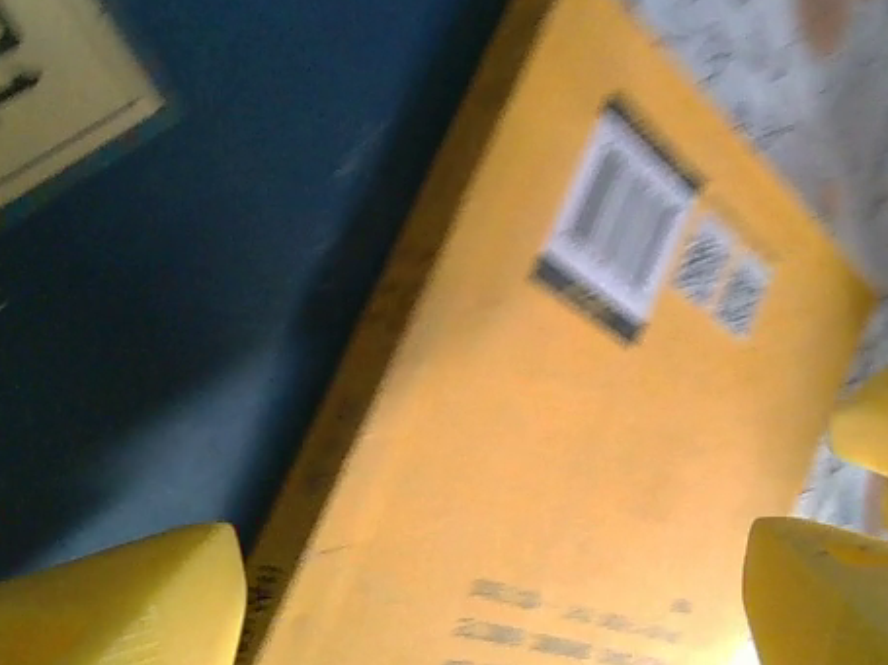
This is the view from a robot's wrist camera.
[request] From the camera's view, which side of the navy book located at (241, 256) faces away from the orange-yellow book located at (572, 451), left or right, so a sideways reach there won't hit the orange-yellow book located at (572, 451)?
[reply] left
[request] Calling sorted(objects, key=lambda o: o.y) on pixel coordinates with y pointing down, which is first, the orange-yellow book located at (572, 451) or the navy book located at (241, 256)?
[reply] the navy book
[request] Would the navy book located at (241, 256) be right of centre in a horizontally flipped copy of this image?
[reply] yes
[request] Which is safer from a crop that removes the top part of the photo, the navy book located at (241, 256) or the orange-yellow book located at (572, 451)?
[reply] the orange-yellow book
